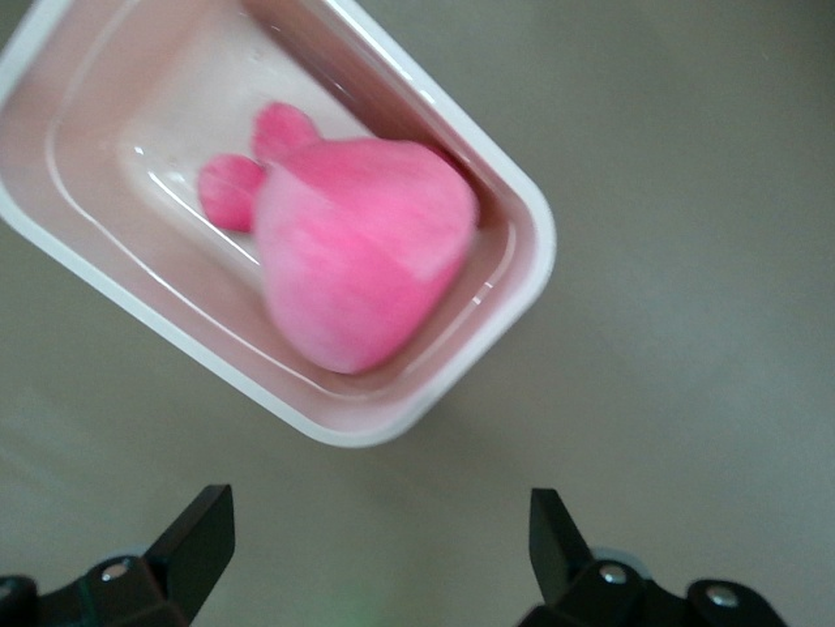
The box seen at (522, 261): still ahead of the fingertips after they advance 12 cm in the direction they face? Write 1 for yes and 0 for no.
1

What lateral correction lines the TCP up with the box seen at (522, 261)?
8.4 cm right or so.

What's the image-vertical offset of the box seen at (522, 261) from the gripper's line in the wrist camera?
Estimate: 7.5 cm up.

